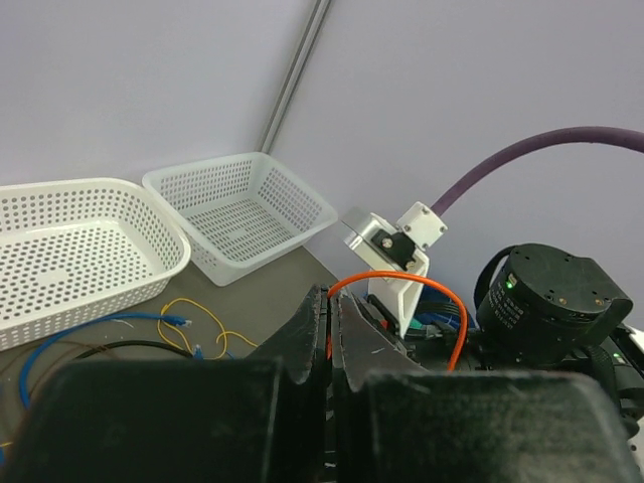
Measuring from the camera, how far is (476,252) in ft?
2.438

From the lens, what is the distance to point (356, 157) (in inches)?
32.93

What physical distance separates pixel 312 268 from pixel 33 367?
20.65 inches

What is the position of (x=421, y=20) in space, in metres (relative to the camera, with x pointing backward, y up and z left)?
(-0.687, 0.390, -0.165)

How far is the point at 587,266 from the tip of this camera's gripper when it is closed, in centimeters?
17.3

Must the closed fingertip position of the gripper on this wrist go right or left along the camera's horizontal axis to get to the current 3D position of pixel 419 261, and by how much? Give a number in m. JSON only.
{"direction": "right", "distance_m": 0.054}

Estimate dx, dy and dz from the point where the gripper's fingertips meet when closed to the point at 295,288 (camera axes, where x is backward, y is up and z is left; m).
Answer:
(-0.660, -0.076, 0.066)

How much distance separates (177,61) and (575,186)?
0.680 meters

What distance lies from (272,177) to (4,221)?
52.2 centimetres

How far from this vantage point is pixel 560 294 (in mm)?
210

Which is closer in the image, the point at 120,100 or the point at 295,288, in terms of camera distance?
the point at 120,100

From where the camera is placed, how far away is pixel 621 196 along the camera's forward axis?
1.953 feet

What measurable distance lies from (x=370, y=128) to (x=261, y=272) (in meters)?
0.368

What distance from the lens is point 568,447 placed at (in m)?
0.029

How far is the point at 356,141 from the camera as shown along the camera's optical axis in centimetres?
82.6

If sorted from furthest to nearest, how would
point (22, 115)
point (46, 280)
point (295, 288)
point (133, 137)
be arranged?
point (295, 288)
point (133, 137)
point (46, 280)
point (22, 115)

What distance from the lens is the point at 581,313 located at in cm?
20.2

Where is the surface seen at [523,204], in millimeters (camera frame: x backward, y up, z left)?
(-675, 65, -339)

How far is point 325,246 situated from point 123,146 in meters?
0.459

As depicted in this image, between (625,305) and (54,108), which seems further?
(54,108)

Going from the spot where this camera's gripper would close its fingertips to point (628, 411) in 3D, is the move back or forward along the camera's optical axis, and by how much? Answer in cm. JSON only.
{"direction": "forward", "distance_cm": 9.7}

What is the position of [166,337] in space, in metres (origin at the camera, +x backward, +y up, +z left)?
(-0.605, -0.147, 0.248)

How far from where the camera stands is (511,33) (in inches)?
24.28

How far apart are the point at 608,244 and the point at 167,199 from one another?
77.9 centimetres

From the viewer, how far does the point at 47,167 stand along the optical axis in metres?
0.606

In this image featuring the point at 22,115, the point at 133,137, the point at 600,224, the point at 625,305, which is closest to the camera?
the point at 625,305

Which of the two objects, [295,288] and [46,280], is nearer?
[46,280]
